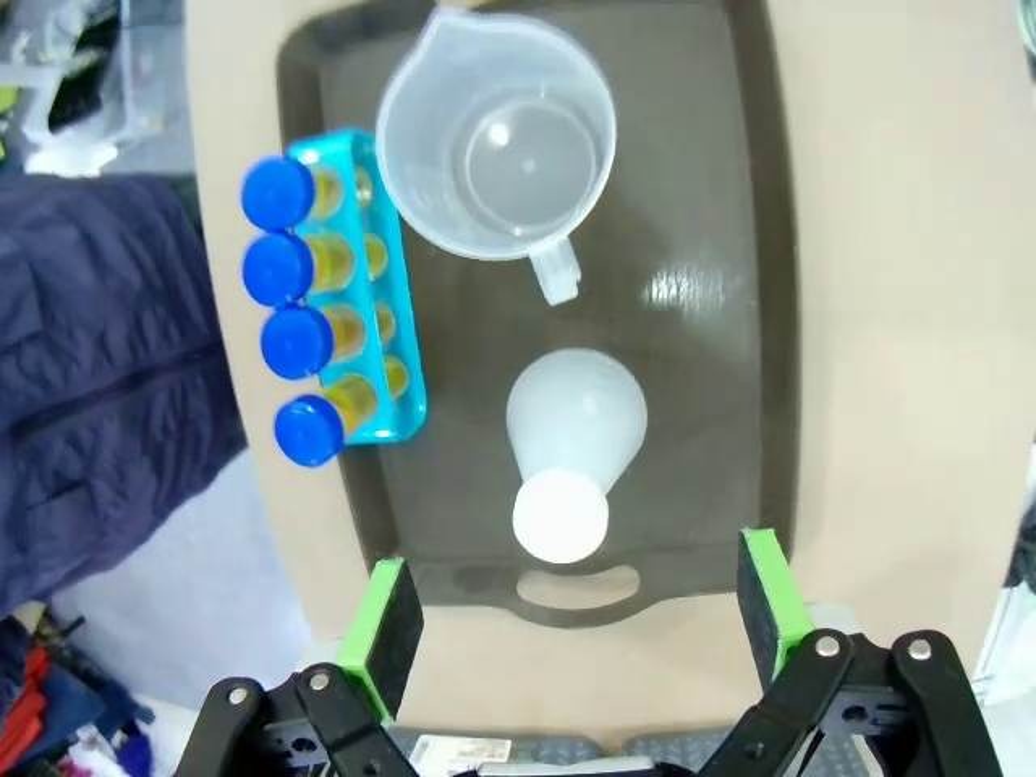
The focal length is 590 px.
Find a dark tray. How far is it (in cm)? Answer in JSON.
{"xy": [685, 246], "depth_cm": 32.2}
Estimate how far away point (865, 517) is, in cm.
36.0
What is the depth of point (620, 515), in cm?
37.9
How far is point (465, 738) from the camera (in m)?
0.456
